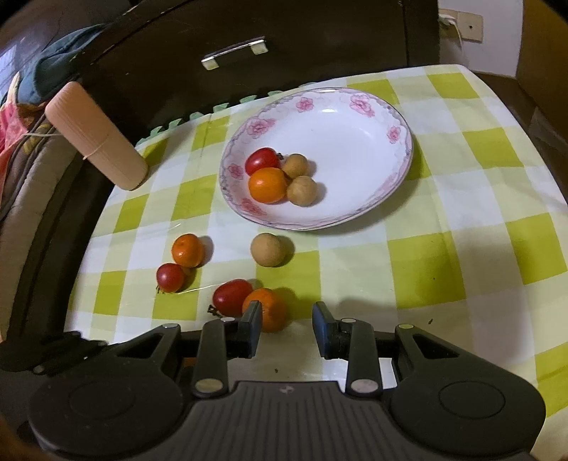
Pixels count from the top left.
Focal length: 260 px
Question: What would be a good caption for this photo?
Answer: A robot gripper reaches toward small fruits scattered near a flower-patterned dish on a checked tablecloth.

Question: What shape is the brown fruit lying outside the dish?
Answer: It is round, like a small ball.

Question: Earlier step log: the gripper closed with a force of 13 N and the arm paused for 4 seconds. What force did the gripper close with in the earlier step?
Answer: The gripper closed with a force of 13 N.

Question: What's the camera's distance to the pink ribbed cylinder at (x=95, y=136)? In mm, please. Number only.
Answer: 246

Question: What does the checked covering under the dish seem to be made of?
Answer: Fabric or plastic-coated cloth

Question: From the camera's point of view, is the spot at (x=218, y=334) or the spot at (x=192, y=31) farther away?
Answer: spot at (x=192, y=31)

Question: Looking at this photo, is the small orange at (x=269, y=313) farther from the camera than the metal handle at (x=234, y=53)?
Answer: No.

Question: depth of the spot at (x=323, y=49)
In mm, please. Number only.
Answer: 273

